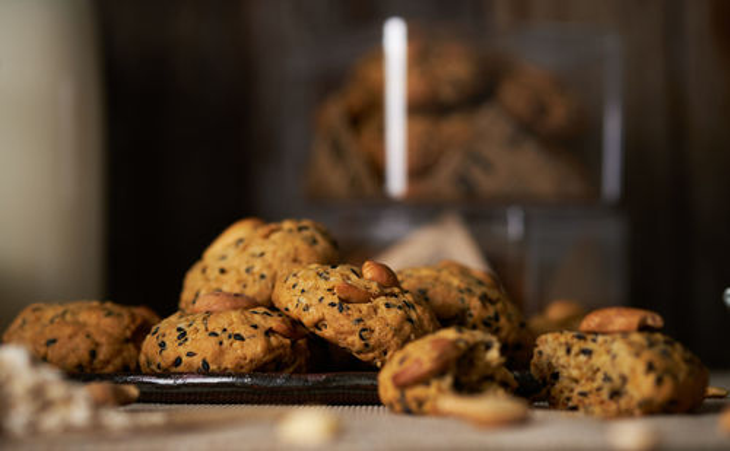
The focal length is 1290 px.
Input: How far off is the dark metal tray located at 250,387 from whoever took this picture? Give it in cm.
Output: 38.2 centimeters
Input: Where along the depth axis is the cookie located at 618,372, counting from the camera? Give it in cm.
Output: 36.6 centimeters
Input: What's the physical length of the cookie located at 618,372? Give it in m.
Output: 0.050 meters
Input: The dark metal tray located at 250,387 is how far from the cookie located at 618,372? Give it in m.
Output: 0.107 meters
